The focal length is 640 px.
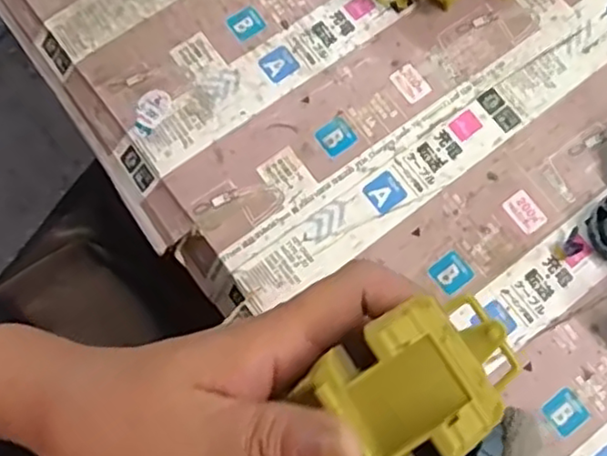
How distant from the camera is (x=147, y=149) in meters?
0.395

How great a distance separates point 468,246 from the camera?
351mm

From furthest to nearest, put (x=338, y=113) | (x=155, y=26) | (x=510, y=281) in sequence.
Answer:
(x=155, y=26)
(x=338, y=113)
(x=510, y=281)

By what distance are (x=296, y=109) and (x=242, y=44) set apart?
0.057 metres

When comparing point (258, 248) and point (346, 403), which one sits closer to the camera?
point (346, 403)

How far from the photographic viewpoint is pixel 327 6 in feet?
1.327

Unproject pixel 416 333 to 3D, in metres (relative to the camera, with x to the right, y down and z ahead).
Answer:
(0.038, 0.036, 0.212)

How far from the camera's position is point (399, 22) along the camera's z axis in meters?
0.394

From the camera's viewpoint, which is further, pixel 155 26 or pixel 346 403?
pixel 155 26

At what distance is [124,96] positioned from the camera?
0.409m

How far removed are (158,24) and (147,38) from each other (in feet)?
0.040

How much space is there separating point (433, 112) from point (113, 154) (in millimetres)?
194

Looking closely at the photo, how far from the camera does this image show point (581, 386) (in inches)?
12.83

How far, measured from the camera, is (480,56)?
0.379 meters

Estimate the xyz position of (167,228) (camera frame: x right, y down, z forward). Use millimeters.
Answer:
(-76, 1, 383)

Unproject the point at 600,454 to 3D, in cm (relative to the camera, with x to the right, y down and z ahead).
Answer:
(15.6, 11.9, 31.6)

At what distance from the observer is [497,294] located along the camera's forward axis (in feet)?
1.123

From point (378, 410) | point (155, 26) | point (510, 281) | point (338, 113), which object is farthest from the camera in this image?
point (155, 26)

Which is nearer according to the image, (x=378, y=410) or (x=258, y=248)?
(x=378, y=410)

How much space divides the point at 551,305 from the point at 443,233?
0.072 metres

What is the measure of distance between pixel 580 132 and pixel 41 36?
1.115 ft

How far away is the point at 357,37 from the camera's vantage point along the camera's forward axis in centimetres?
39.6

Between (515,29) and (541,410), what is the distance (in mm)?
226
